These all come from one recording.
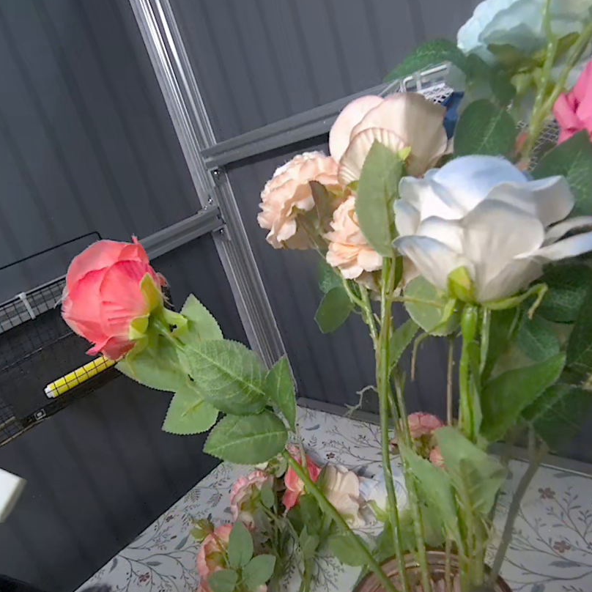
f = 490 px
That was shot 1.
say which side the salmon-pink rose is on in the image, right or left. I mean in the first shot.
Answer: left
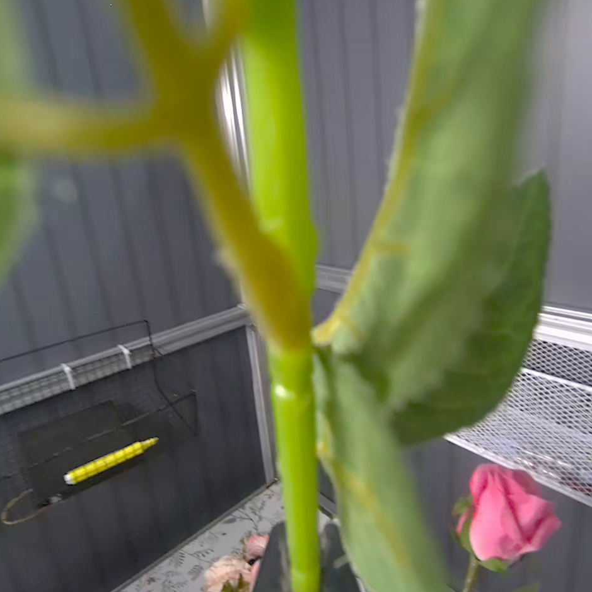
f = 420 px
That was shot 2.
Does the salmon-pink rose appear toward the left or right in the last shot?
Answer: right
